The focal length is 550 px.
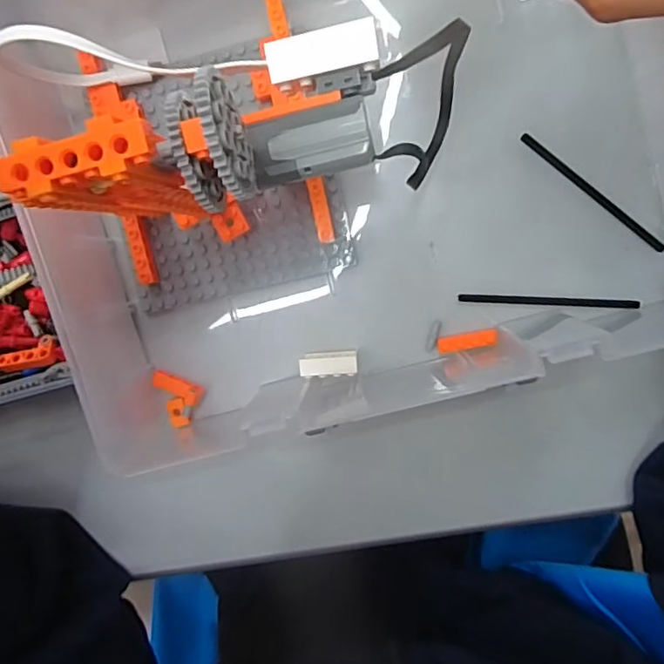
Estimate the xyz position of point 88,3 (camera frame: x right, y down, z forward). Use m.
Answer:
(-0.129, -0.175, 0.291)

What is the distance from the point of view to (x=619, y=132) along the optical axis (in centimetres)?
28.3

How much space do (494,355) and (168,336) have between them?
185 mm

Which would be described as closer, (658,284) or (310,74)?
(310,74)

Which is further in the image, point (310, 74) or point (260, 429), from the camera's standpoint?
point (260, 429)

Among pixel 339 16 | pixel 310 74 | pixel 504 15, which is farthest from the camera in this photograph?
pixel 339 16

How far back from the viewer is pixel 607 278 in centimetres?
30.1

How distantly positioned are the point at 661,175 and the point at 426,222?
4.78 inches

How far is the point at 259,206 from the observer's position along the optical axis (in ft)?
0.988

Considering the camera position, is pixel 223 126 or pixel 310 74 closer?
pixel 223 126

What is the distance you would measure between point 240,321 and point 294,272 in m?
0.042

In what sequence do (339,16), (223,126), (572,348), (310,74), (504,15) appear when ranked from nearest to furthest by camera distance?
(223,126) < (310,74) < (572,348) < (504,15) < (339,16)

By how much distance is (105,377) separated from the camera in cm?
27.1

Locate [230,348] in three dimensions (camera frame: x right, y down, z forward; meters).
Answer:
(-0.058, 0.009, 0.313)

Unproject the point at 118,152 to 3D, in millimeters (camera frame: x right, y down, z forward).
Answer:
(-61, -51, 156)

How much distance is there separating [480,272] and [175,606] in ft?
1.284

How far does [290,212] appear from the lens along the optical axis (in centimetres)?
29.8

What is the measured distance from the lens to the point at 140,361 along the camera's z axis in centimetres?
31.1

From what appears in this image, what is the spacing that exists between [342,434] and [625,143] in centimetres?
21.9

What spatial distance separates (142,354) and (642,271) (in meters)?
0.281

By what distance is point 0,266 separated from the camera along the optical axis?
0.301 meters

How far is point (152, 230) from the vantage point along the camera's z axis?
305 millimetres

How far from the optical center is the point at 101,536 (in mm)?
338
